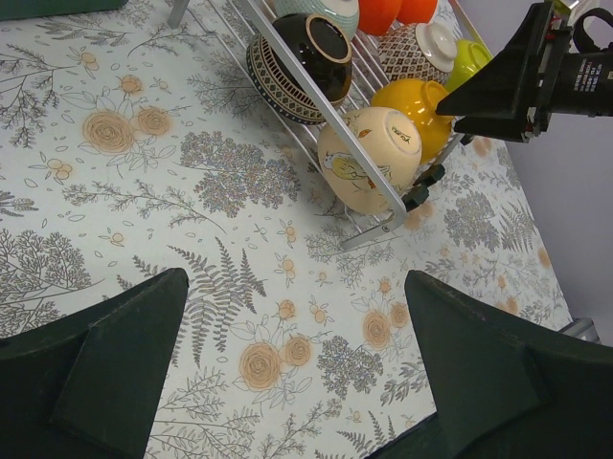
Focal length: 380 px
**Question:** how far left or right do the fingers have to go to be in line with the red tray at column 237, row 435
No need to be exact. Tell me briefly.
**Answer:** I don't see a red tray.

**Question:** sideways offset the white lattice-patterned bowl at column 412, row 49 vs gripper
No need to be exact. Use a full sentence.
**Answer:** Compared with the fingertips, the white lattice-patterned bowl at column 412, row 49 sits off to the side by 0.14 m to the right.

